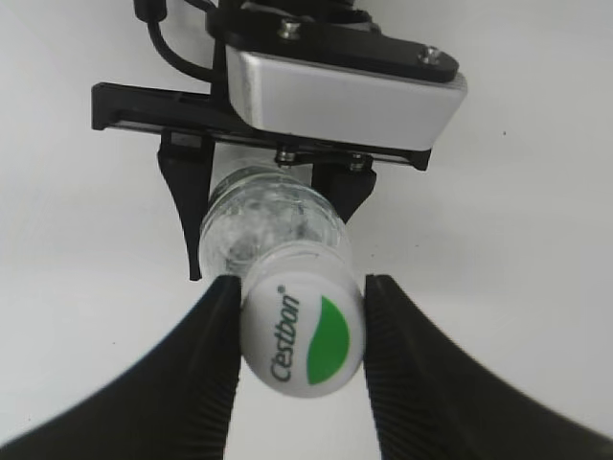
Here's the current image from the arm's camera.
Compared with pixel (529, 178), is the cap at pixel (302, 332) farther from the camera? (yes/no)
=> no
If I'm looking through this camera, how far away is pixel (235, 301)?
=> about 10.7 cm
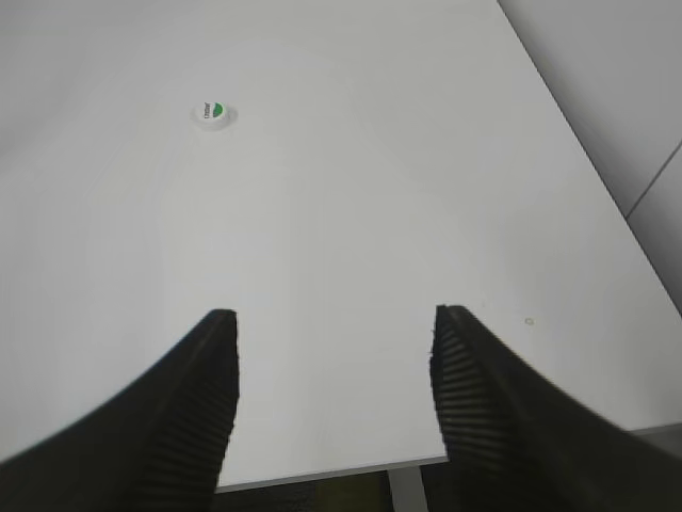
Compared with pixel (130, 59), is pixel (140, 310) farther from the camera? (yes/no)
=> no
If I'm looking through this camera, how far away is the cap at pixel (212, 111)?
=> about 50.8 cm
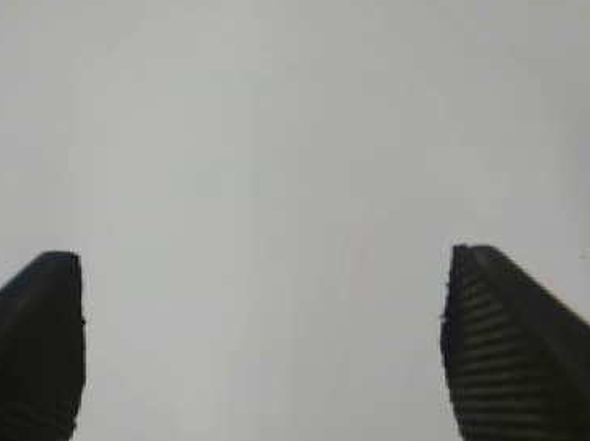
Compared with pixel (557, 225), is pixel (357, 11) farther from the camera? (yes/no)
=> yes
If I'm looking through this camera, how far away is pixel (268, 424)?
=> about 35.2 cm
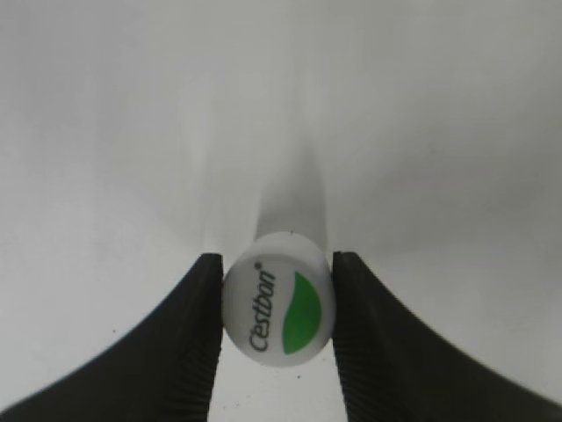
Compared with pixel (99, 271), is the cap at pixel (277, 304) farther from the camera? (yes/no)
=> no
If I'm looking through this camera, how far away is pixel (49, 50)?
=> about 13.3 cm
